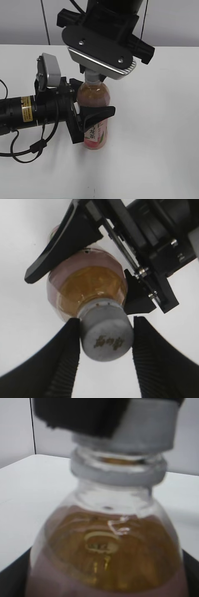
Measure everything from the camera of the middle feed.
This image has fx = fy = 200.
Teleop check — nudging the hand 1.7 in forward, would it still be short of the bottle at (88, 288)?
No.
how far left or right do the fingers have to go to be in line with the bottle at (88, 288)
0.5 in to the left.
Give the up/down error between the gripper's forward axis and the bottle at (88, 288), measured in the wrist camera view.
0.8 in up.
